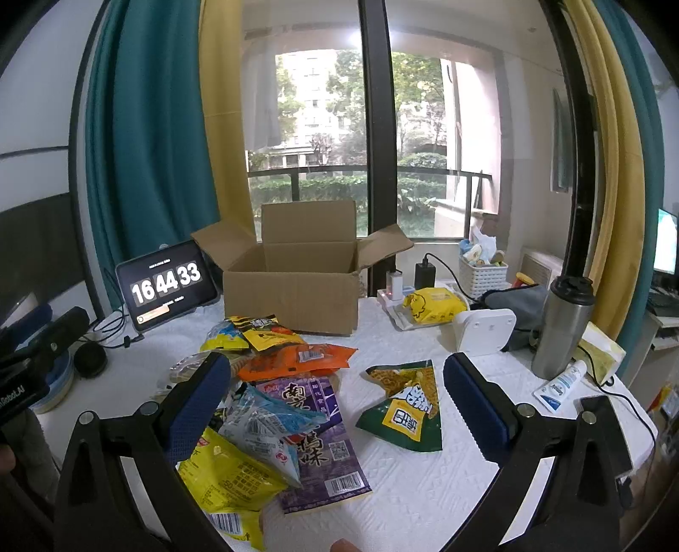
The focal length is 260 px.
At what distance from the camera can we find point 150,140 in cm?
47.0

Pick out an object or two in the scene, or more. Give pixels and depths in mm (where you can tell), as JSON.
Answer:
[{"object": "tube", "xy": [560, 384]}, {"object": "white basket", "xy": [484, 276], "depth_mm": 506}, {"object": "purple packet", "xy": [318, 437], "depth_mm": 256}, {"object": "steel flask", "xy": [560, 327]}, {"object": "yellow chip bag", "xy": [229, 476], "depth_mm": 165}, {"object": "orange packet", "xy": [297, 359], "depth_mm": 320}]

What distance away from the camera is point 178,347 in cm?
44.8

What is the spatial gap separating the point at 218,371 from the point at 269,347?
25.9 cm

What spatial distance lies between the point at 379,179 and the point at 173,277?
58.1 centimetres

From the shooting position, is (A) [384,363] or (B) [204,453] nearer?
(B) [204,453]

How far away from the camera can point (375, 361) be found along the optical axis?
428mm

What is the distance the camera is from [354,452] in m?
0.25

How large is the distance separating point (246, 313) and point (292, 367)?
0.701 feet

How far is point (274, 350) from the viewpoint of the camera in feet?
1.11

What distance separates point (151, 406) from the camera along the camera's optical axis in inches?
2.47

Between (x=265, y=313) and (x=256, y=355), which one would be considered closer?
(x=256, y=355)

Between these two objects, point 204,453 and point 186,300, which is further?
point 186,300

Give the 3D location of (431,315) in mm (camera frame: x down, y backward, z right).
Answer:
(69, -457, 176)

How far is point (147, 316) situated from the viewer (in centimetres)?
50.1

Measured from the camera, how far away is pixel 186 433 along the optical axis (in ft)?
0.21

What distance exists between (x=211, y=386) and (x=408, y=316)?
0.48 metres

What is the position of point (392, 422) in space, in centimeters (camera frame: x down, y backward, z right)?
(17.0, -26.9, 6.6)
